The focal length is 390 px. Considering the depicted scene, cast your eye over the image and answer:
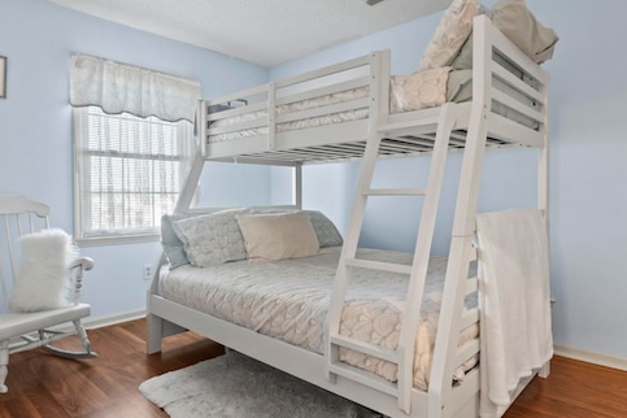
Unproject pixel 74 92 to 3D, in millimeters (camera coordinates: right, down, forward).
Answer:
(-1854, -901, 2969)

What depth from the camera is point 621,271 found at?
7.84 feet

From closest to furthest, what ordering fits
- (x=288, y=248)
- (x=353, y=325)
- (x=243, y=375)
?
(x=353, y=325) < (x=243, y=375) < (x=288, y=248)

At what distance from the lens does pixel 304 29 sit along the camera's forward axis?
3384 mm

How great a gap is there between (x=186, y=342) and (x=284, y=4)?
2.67 meters

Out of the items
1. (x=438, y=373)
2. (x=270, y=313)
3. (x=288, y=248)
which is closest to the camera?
(x=438, y=373)

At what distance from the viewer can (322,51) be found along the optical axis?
3933mm

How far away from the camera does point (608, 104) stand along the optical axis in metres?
2.40

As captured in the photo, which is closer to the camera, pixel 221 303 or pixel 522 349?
pixel 522 349

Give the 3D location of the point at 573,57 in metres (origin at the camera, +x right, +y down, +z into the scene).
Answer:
(1.67, -0.97, 2.50)

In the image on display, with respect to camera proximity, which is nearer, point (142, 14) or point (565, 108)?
point (565, 108)

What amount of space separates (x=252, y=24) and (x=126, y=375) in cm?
281

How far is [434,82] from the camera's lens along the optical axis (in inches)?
62.9

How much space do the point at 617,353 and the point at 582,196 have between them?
38.9 inches

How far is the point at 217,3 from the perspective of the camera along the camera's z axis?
2878 mm

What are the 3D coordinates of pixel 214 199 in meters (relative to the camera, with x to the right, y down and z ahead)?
(-1.01, -0.10, 3.95)

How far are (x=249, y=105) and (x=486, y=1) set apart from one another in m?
1.92

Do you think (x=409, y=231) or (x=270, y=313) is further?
(x=409, y=231)

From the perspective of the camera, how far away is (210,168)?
390 cm

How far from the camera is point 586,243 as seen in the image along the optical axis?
8.20 feet

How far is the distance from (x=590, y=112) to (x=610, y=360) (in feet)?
5.10

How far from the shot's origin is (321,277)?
7.26ft

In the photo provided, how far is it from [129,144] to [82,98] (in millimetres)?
503
